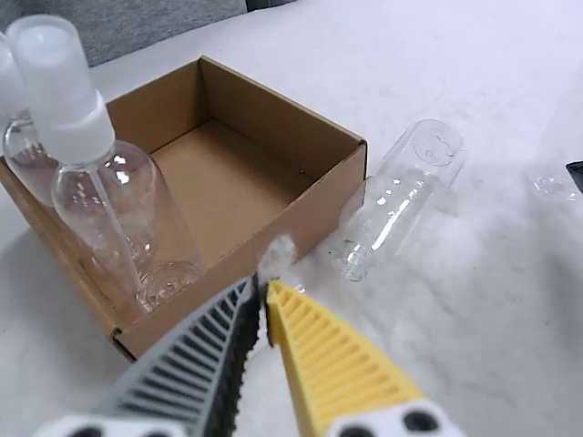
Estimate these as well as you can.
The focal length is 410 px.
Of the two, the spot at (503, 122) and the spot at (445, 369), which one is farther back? the spot at (503, 122)
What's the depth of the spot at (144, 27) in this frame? around 491 mm
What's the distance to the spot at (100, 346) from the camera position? around 260 mm
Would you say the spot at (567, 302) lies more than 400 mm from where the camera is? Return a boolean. false
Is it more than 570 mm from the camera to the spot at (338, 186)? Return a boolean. false
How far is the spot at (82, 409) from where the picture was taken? around 233 mm
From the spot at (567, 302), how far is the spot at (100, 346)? around 278 mm
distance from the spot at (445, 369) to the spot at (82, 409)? around 202 mm
